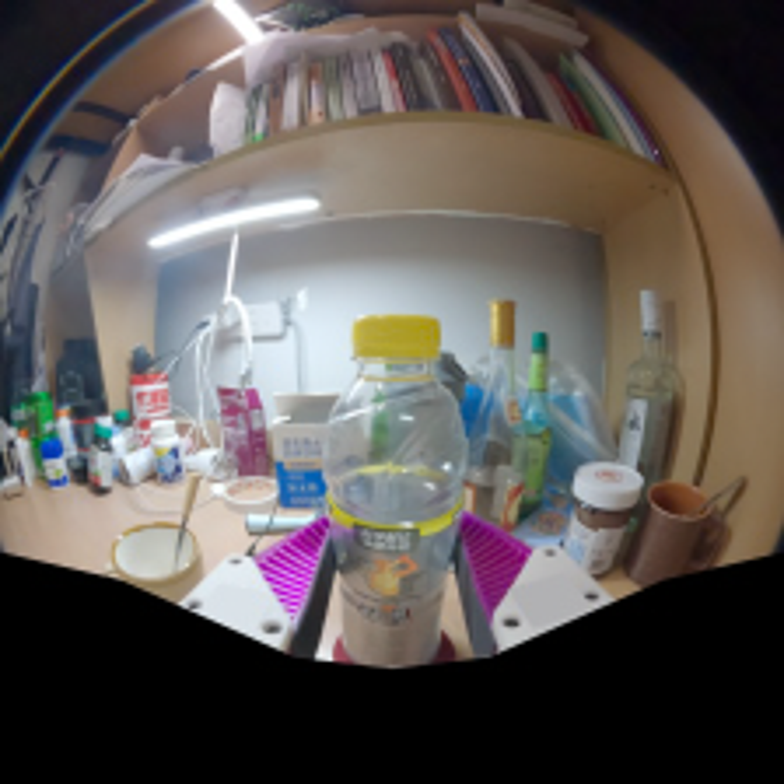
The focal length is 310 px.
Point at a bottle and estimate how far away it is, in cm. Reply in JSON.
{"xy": [397, 449], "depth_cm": 9.2}
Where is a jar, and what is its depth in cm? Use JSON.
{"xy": [607, 495], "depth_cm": 21.6}
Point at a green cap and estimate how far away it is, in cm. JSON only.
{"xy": [540, 337], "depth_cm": 35.3}
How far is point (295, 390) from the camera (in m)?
0.660
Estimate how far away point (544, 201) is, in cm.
36.0
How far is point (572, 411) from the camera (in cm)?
35.2
